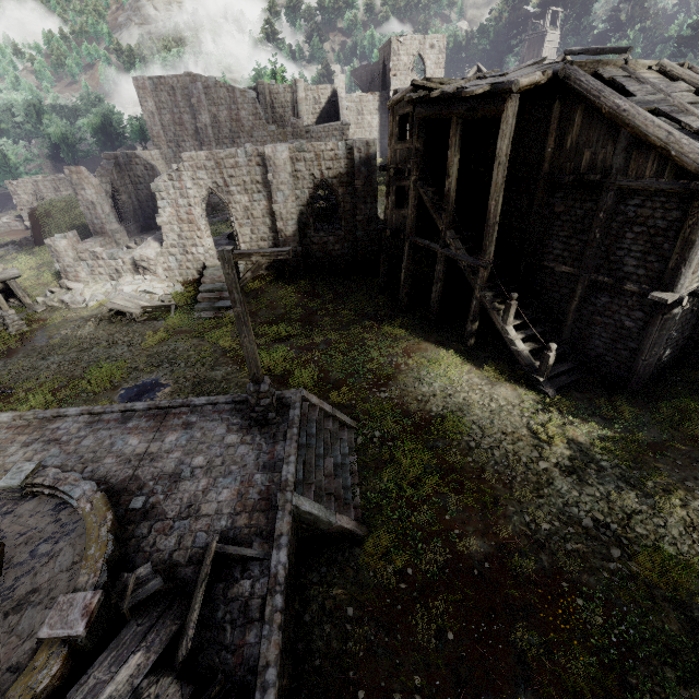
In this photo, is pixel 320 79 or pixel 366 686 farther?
pixel 320 79

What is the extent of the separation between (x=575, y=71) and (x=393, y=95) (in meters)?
7.45

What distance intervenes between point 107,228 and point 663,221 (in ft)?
103

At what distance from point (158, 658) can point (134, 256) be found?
883 inches

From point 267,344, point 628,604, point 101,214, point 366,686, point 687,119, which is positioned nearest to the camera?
point 366,686

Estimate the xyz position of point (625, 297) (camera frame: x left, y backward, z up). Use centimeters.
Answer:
(-889, -1127, 167)

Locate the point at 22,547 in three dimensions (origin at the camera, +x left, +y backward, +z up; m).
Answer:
(6.15, -6.57, -3.73)

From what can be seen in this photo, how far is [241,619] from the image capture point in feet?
19.1

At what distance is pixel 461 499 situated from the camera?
9086mm

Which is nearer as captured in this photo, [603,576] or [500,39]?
[603,576]

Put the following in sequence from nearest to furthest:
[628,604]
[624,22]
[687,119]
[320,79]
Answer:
[628,604], [687,119], [624,22], [320,79]

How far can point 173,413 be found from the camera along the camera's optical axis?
10359 millimetres

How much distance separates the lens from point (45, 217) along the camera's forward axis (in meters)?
29.8

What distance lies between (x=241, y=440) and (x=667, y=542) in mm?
10323

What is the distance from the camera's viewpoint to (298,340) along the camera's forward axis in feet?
55.2

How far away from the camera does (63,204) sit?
3002 centimetres

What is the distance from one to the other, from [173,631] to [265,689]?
5.79ft

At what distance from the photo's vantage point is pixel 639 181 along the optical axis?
1013 centimetres

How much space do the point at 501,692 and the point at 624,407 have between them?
9.00 metres

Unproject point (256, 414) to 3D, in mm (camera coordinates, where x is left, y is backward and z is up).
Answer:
(2555, -9562, -1778)

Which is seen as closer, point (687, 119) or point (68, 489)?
point (68, 489)

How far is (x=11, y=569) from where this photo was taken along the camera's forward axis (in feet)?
20.5

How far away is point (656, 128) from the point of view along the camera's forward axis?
9500mm
